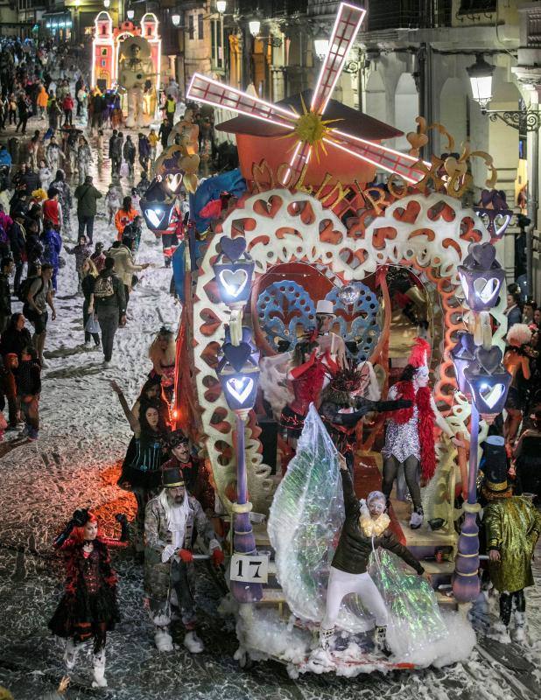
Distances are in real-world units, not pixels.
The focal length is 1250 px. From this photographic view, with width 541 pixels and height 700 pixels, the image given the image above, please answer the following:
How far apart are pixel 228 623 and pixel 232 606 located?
0.54 ft

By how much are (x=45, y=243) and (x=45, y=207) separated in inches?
62.2

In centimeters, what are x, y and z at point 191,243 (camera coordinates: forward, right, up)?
(1318, -83, 112)

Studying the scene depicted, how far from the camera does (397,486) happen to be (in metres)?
11.2

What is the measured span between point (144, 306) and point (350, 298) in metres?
10.6

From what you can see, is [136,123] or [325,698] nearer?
[325,698]

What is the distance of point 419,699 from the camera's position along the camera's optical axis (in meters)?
9.27

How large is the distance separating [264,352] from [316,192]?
1.94m

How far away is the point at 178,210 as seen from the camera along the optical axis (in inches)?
547

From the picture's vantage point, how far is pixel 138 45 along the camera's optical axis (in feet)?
165

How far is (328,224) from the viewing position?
10.5m

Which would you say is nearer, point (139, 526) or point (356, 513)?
point (356, 513)

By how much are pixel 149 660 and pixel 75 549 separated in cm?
125

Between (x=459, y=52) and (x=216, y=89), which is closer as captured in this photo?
(x=216, y=89)

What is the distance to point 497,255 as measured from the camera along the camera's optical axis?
71.8ft

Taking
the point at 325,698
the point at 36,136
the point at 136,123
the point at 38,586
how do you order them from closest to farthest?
the point at 325,698, the point at 38,586, the point at 36,136, the point at 136,123

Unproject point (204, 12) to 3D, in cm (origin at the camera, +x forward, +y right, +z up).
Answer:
(6122, -323, 1648)

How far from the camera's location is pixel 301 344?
11828 millimetres

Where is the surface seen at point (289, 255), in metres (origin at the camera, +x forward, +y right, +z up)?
(10.58, 0.16, 0.79)

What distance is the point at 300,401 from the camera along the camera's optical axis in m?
11.1

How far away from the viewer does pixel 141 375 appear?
18.2 meters

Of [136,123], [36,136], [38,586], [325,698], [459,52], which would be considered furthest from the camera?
[136,123]

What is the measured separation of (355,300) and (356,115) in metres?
2.41
